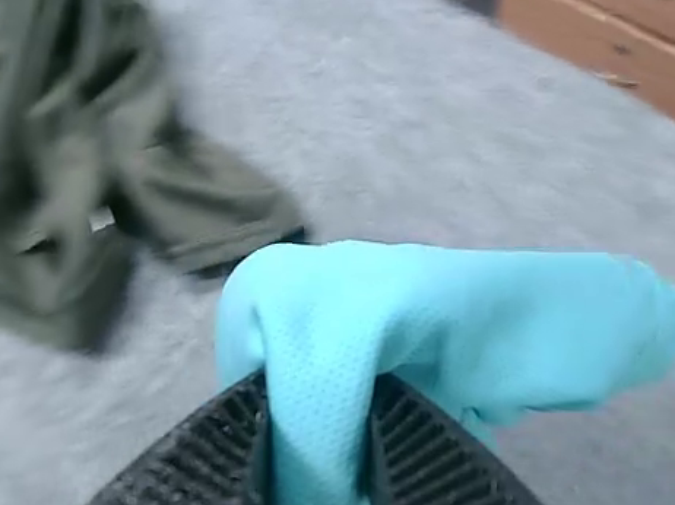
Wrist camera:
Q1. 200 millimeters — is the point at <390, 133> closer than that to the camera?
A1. no

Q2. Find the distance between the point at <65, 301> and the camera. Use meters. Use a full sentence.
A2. The distance from the camera to the point at <65, 301> is 0.372 meters.

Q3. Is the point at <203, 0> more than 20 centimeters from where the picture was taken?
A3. yes

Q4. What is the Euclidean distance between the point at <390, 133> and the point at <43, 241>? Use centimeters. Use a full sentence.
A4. The actual distance between the point at <390, 133> and the point at <43, 241> is close to 21.6 centimeters.

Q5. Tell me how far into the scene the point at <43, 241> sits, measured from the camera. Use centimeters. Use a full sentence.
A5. From where the picture was taken, the point at <43, 241> is about 38.9 centimeters away.

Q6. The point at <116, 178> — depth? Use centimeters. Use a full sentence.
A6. The range from the camera to the point at <116, 178> is 40.2 centimeters.

